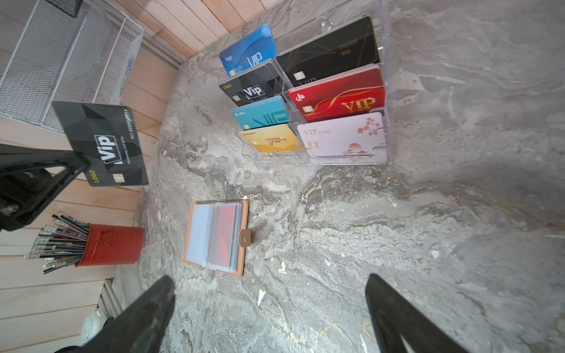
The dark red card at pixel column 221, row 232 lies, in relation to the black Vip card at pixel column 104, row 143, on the right side of it in the image.
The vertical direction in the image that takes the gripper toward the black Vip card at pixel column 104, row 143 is up.
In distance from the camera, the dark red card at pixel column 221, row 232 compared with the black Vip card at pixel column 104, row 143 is farther.
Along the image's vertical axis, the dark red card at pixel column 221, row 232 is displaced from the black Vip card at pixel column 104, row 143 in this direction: down.
